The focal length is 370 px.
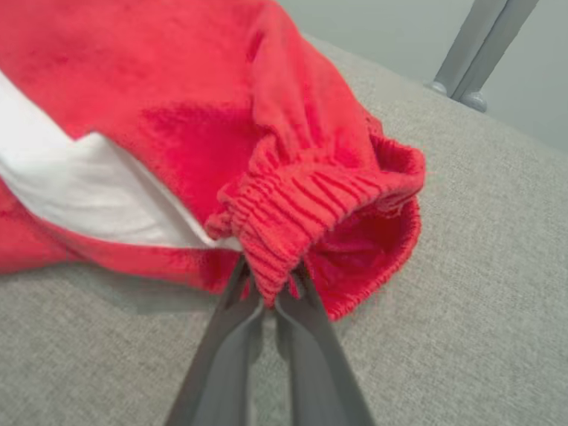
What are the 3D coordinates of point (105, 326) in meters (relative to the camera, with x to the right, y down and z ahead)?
(-0.062, 0.039, 0.122)

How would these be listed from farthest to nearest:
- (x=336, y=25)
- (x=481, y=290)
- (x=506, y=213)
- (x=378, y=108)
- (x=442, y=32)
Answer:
(x=336, y=25)
(x=442, y=32)
(x=378, y=108)
(x=506, y=213)
(x=481, y=290)

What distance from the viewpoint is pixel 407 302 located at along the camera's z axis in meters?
0.150

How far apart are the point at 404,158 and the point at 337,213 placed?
0.056 meters

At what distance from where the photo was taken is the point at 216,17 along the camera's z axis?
0.383ft

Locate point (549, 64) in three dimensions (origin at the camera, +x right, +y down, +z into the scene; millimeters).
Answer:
(334, -187, 480)

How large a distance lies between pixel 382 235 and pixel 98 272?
106 millimetres

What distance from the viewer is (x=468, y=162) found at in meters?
0.224

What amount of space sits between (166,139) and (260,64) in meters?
0.033

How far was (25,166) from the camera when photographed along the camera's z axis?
97mm

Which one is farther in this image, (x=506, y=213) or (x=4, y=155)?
(x=506, y=213)

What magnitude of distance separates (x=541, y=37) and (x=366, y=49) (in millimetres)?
218

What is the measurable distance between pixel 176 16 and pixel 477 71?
1.712ft

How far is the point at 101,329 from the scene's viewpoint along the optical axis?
121 mm

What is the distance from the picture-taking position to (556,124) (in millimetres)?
516

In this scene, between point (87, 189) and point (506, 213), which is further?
point (506, 213)

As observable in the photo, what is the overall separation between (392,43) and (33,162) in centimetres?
55.5

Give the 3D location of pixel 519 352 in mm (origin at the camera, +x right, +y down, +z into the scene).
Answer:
(93, 55, 147)

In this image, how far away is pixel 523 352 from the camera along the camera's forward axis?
5.82 inches

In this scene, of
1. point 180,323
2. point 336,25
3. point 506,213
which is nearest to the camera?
point 180,323

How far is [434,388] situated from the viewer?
13.1 centimetres

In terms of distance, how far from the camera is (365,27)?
0.552 m

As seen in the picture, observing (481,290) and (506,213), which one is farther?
(506,213)
